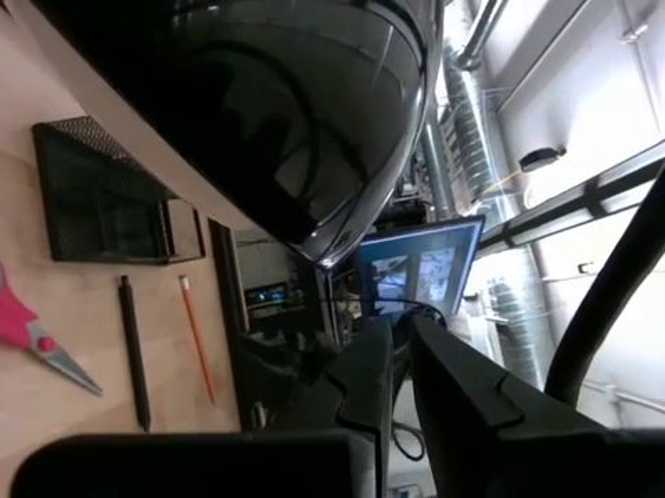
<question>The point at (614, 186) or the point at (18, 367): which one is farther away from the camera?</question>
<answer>Between the point at (614, 186) and the point at (18, 367), the object deeper in the scene is the point at (614, 186).</answer>
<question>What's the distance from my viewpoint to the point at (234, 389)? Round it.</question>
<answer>The point at (234, 389) has a depth from the camera of 73 cm.</answer>
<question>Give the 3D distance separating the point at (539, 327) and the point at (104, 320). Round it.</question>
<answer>The point at (104, 320) lies at a distance from the point at (539, 327) of about 450 cm.</answer>
